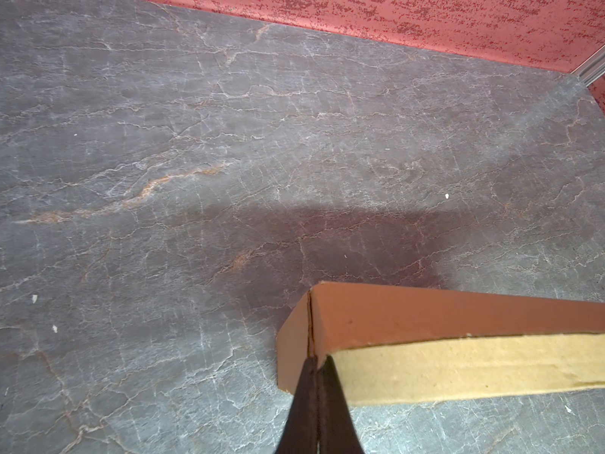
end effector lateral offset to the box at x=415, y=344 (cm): 4 to the right
